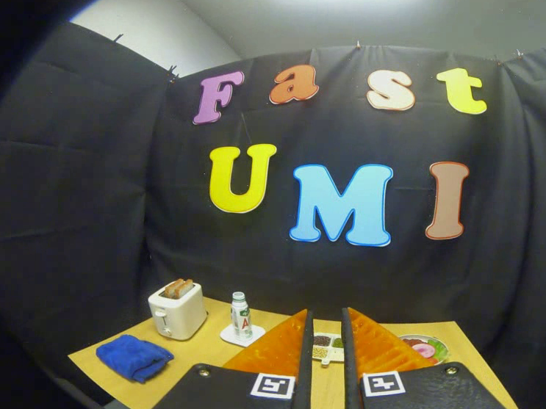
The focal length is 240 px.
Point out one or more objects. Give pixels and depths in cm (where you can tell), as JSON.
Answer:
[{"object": "wooden table", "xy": [214, 355], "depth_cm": 58.9}, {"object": "small bottle", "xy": [241, 316], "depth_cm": 67.6}, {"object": "white toaster", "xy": [177, 309], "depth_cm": 64.4}, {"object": "blue cloth", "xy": [134, 357]}]

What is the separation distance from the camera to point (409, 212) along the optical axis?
70.5cm

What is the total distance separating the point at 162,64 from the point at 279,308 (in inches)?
70.72

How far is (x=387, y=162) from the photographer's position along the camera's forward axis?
73.8 centimetres

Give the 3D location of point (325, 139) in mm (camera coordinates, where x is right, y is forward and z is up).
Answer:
(180, 830, 271)

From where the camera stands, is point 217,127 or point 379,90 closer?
point 379,90

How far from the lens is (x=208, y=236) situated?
1.04m

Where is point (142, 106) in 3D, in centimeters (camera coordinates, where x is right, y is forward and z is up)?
(-78.8, 112.9, 63.9)

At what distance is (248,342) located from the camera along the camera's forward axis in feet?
2.17

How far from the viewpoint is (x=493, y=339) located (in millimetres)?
492

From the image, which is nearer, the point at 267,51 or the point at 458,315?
the point at 458,315

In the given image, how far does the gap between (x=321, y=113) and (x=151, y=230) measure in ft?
3.57

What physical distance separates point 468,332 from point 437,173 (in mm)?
750

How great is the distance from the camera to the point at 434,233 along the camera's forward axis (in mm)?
668

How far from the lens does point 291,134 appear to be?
2.905 ft

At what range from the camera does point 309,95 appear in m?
0.86

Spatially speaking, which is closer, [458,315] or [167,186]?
[458,315]

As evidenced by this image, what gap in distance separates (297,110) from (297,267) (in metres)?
0.69
